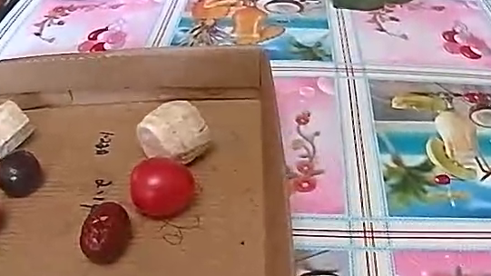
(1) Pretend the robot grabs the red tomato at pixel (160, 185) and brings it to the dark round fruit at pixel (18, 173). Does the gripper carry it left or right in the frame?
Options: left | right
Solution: left
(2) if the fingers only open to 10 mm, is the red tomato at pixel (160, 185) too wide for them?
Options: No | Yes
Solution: Yes
